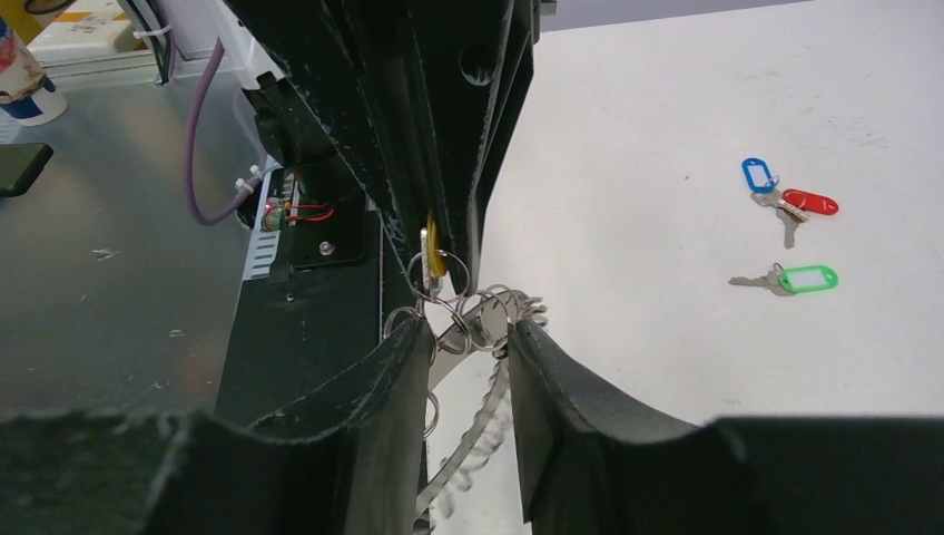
Would a person facing the camera need to reach to their right to get the green-tagged key @ <804, 279>?
no
Measured horizontally, which side edge of the photo is a shorter distance from the green-tagged key @ <804, 279>: right or left?
right
